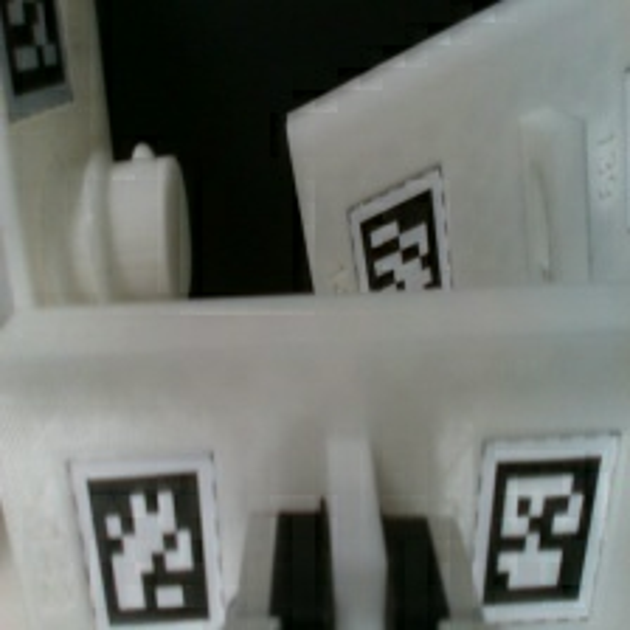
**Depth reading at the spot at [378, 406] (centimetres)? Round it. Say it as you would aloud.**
seven centimetres

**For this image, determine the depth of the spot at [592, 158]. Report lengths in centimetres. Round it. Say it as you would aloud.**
twelve centimetres

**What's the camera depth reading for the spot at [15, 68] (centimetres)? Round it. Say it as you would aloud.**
eight centimetres

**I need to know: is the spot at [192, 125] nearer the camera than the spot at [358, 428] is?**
no

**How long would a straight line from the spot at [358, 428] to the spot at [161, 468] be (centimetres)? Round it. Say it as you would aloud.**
three centimetres

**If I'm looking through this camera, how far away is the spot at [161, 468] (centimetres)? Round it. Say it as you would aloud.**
seven centimetres

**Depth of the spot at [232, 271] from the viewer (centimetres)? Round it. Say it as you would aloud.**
thirteen centimetres

